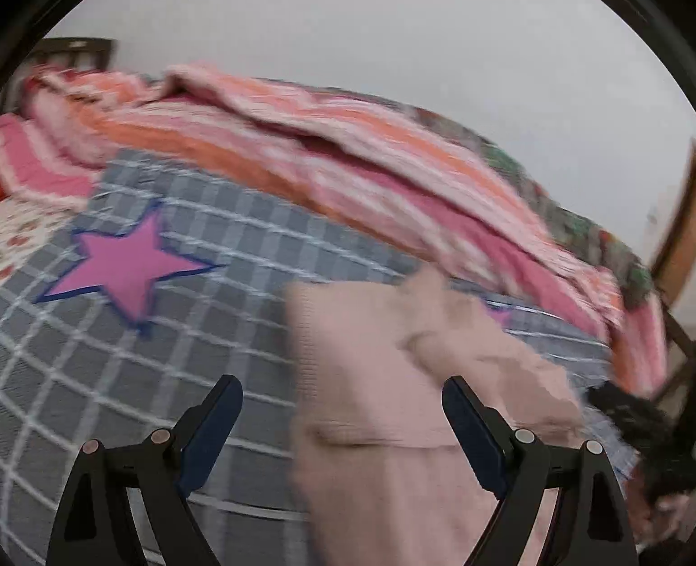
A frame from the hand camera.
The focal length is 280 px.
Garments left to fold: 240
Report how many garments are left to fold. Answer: 240 garments
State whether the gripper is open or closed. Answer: The gripper is open, with its two fingers spread apart.
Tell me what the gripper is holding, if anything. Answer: Nothing is held
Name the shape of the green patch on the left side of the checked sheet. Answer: The patch on the left is pink rather than green, and it is a star with a dark blue outline.
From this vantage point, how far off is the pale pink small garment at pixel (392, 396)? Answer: Approximately 20 cm.
